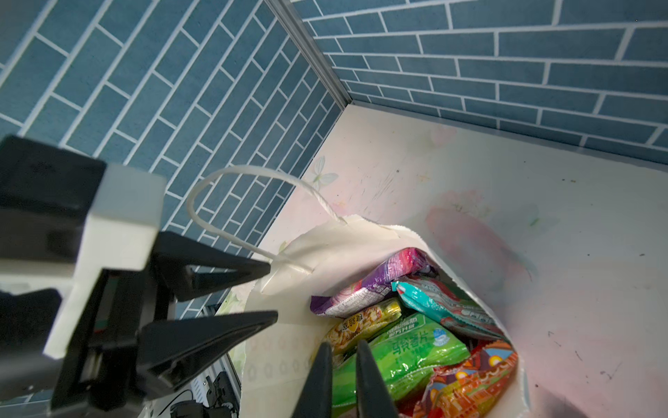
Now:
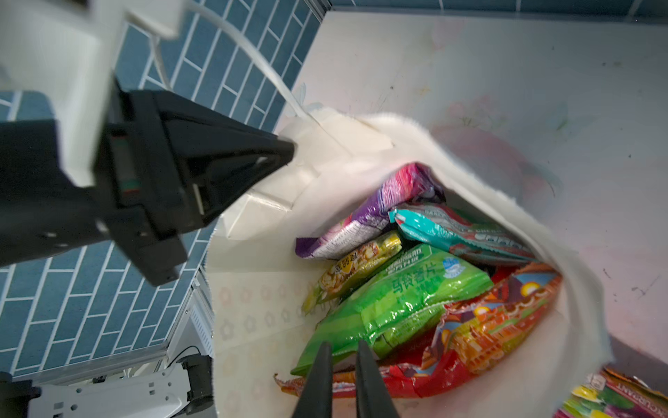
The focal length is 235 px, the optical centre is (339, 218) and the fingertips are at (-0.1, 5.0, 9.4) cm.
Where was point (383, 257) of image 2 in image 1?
[385, 321]
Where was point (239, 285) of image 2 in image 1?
[264, 334]
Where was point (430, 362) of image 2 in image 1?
[420, 414]
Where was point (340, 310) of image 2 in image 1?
[346, 365]
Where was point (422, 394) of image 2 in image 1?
out of view
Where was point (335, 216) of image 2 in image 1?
[346, 280]
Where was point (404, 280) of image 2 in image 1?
[402, 344]
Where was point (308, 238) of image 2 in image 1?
[321, 296]
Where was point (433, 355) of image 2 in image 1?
[423, 409]
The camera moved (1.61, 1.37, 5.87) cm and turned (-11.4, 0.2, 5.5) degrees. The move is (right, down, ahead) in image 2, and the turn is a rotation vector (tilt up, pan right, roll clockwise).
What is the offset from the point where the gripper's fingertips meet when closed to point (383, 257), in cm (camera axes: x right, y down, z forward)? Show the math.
Match in image 1: (385, 321)
Lens distortion: small
Without the rotation = (385, 321) rotated by (11.4, -0.2, -5.5) degrees = (388, 265)
Shift in y = 265 - 257 = 8 px, too small to triangulate
Depth by eye ≈ 22.7 cm
Right of the camera ≈ 4.2 cm
Down from the camera ≈ 3.5 cm
From the fingertips = (right, down, depth) - fingertips = (4.2, 3.5, 22.7) - (-0.1, 5.0, 9.4) = (4.3, -1.5, 13.3) cm
Would the fingertips close on that exact spot? no
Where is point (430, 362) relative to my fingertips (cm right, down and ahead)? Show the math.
Match in image 1: (420, 414)
Lens distortion: small, but non-square pixels can throw off triangulation
Depth by eye ≈ 14.3 cm
Right of the camera ≈ 5.5 cm
Down from the camera ≈ 8.1 cm
From the fingertips = (right, down, depth) - fingertips = (5.5, 8.1, 14.3) - (-0.1, 5.0, 9.4) = (5.6, 3.1, 4.9) cm
Would the fingertips close on that exact spot? no
